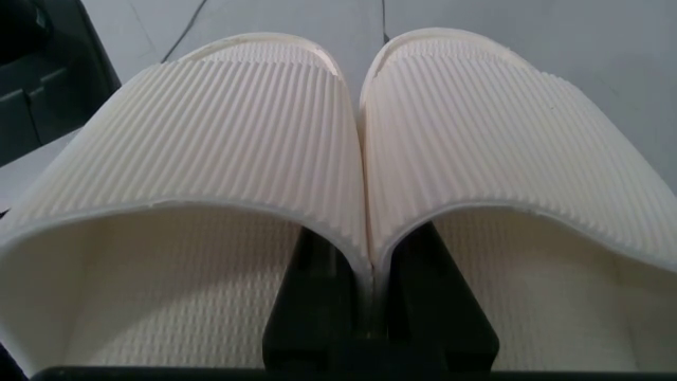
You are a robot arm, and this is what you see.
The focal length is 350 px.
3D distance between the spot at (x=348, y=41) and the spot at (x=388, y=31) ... 4 in.
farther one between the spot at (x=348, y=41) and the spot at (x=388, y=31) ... The spot at (x=348, y=41).
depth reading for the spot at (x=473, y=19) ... 12 in.
